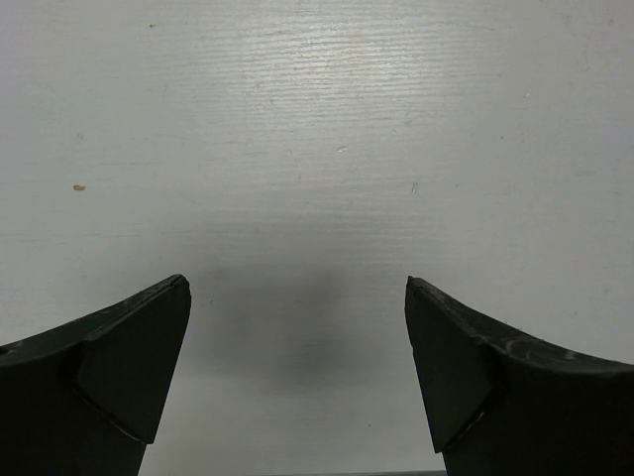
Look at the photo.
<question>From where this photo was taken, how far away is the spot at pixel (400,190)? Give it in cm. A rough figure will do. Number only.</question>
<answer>23</answer>
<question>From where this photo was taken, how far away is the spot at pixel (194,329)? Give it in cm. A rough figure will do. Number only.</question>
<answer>25</answer>
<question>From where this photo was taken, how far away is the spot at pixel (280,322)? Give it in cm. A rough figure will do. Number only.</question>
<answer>25</answer>
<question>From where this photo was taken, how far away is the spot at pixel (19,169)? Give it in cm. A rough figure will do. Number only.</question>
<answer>23</answer>
